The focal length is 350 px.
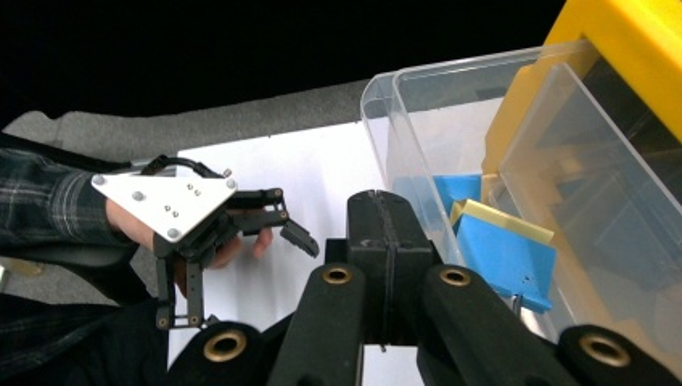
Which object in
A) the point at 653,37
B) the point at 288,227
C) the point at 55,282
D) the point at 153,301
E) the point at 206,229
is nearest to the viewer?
the point at 653,37

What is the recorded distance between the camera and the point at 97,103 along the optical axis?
1138mm

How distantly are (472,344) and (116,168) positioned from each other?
1.33 meters

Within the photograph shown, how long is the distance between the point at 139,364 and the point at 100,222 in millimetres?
175

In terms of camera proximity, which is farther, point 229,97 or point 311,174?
point 229,97

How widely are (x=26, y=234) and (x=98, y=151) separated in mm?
1014

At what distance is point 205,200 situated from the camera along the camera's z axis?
0.25 meters

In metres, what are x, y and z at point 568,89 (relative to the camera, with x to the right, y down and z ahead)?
(0.094, -0.043, 0.143)

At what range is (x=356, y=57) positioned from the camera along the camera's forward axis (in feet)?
3.73

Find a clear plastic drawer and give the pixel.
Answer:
(419, 121)

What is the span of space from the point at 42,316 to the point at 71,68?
34.35 inches

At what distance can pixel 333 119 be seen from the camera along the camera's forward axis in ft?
4.09

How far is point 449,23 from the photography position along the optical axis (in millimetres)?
1074

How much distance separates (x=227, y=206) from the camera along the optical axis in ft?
1.02

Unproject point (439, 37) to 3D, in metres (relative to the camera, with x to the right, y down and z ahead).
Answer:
(0.319, -0.499, 1.119)

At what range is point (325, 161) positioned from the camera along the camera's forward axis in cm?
47.0

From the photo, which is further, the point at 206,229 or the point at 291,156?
the point at 291,156

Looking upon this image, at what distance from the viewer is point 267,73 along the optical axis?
113.4 centimetres
